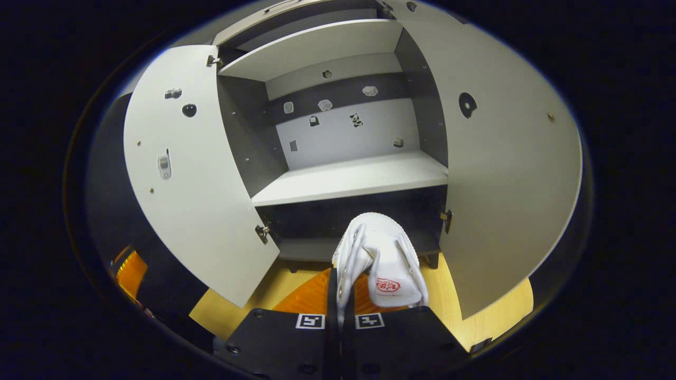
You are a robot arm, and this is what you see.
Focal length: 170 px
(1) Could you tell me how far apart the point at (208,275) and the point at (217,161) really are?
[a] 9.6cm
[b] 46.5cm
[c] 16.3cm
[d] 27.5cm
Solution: [d]
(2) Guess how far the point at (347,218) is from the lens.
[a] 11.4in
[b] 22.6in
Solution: [b]
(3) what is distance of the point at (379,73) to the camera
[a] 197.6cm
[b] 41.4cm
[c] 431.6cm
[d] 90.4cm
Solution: [b]
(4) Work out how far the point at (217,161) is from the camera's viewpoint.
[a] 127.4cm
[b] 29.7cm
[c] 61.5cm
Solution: [b]
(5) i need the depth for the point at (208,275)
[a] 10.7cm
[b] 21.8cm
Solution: [b]
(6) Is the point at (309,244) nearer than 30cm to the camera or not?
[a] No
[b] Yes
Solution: [a]
